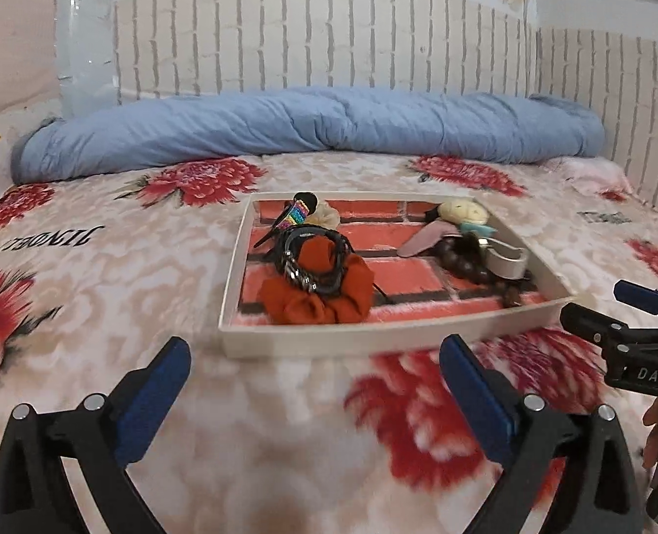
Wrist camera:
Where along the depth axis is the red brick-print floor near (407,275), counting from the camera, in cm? 30.2cm.
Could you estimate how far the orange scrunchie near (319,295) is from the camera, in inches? 8.8in.
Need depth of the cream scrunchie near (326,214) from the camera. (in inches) 13.9in.
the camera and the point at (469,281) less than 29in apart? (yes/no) Yes.
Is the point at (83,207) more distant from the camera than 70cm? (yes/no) No.
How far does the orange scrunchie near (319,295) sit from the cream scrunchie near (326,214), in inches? 6.0in.
